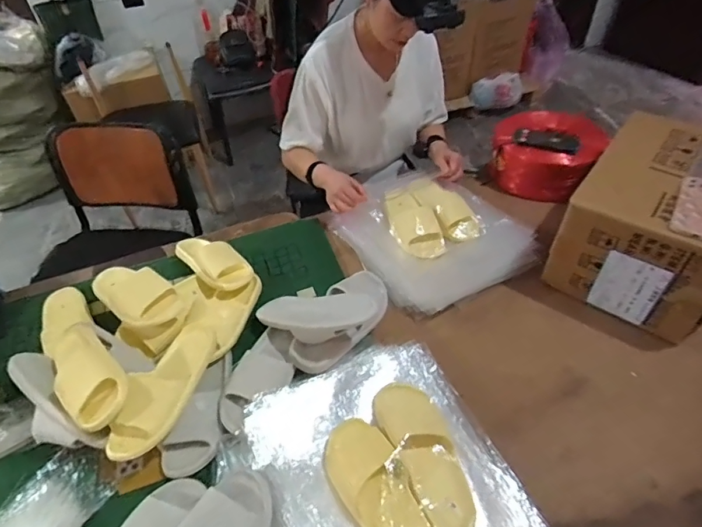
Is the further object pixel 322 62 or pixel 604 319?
pixel 322 62

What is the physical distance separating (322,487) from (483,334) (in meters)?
0.408

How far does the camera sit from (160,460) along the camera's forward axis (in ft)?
2.515

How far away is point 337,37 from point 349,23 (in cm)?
4.5

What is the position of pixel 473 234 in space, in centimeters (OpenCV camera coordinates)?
(27.1, -6.4, 101.8)

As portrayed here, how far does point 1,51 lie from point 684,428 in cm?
242.2

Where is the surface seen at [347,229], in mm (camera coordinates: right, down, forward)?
(-8, -79, 1087)

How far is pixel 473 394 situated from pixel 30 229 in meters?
2.137

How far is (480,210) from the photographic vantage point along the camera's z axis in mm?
1096

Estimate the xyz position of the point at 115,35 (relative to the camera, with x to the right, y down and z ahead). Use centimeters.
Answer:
(-99.3, -96.4, 193.9)

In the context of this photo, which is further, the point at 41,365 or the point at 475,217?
the point at 475,217

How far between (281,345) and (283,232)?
0.275 metres

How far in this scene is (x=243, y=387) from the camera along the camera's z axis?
0.792m

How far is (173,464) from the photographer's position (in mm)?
756

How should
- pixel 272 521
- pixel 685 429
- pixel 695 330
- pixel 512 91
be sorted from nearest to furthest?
pixel 272 521 → pixel 685 429 → pixel 695 330 → pixel 512 91

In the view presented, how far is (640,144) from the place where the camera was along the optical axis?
2.912 feet

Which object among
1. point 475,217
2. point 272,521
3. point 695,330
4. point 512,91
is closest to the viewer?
point 272,521

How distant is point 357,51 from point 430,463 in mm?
905

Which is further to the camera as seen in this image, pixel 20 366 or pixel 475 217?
pixel 475 217

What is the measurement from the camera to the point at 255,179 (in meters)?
2.209

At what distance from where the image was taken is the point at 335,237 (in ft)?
3.614

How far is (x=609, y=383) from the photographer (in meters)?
0.813

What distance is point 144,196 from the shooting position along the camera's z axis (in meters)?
1.432
